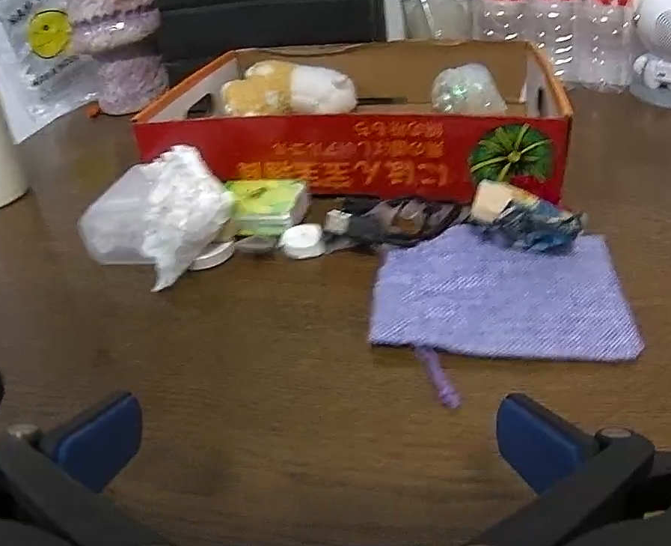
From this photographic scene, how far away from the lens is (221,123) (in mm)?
389

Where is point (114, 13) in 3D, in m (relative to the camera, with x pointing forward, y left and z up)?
(0.588, 0.268, 0.317)

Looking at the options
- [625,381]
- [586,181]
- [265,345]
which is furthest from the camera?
[586,181]

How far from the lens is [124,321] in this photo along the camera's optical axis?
326 millimetres

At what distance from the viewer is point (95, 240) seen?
36.8 cm

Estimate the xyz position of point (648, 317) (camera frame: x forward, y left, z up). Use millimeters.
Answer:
(280, -178, -25)

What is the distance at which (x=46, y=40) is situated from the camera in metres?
0.674

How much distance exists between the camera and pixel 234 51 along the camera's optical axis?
1.902 feet

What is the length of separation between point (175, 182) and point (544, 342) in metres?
0.243

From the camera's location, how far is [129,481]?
0.229 metres

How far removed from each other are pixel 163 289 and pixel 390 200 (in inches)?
6.74

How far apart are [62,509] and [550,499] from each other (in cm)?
6.6

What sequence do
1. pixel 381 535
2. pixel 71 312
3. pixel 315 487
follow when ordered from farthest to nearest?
pixel 71 312 > pixel 315 487 > pixel 381 535

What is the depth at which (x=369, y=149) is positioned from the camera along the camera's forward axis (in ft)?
1.253

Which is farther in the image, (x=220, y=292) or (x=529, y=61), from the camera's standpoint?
(x=529, y=61)

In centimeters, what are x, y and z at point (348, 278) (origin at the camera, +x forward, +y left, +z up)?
(33.8, -0.8, -0.4)

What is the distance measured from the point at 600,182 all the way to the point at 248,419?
32.9 centimetres

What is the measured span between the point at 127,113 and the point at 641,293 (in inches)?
25.02

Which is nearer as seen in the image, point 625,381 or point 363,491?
point 363,491

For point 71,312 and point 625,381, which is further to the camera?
point 71,312

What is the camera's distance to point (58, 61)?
27.71 inches

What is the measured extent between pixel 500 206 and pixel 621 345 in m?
0.104

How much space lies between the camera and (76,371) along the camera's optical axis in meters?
0.292
